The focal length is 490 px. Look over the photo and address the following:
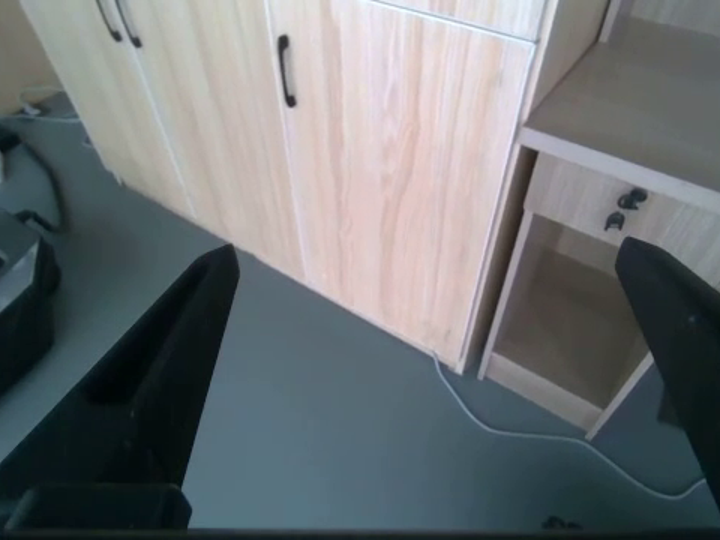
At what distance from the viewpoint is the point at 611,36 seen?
2.635 feet

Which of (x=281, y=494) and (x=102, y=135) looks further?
(x=102, y=135)

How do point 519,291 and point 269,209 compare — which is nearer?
point 519,291

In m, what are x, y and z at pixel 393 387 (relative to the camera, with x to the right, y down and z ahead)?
(0.078, 0.271, 1.117)

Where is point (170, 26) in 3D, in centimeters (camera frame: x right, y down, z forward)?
(-34.8, -44.8, 92.2)

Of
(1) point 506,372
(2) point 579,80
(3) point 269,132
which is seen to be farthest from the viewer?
(1) point 506,372

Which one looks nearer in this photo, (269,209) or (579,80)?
(579,80)

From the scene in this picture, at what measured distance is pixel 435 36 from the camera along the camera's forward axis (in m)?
0.64

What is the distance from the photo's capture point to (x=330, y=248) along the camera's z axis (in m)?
1.07

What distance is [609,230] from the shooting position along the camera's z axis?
0.68m

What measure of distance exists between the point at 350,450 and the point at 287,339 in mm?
311

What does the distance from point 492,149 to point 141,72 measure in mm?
784

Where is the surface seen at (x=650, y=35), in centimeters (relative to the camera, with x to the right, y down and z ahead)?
(49.4, -39.9, 81.8)

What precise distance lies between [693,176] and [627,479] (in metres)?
0.69

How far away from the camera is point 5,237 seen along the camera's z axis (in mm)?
1130

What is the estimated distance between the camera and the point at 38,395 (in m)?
1.12

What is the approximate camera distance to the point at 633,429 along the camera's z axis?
40.95 inches

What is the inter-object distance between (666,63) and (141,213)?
1.33m

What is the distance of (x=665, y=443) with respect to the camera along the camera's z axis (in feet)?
3.34

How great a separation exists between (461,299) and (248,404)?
20.90 inches

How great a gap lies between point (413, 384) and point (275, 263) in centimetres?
45.7

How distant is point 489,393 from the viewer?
3.620ft

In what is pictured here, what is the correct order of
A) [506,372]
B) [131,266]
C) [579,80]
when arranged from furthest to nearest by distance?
1. [131,266]
2. [506,372]
3. [579,80]
